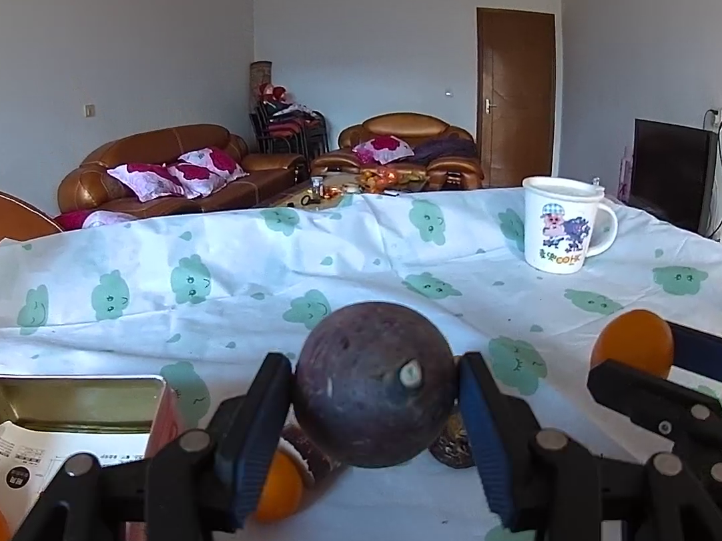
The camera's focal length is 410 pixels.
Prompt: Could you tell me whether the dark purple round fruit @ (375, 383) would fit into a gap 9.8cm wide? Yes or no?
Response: Yes.

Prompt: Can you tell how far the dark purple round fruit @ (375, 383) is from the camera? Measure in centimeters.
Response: 9.8

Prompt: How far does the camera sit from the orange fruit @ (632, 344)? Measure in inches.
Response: 5.2

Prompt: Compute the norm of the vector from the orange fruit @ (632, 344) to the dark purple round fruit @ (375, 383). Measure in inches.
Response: 4.2

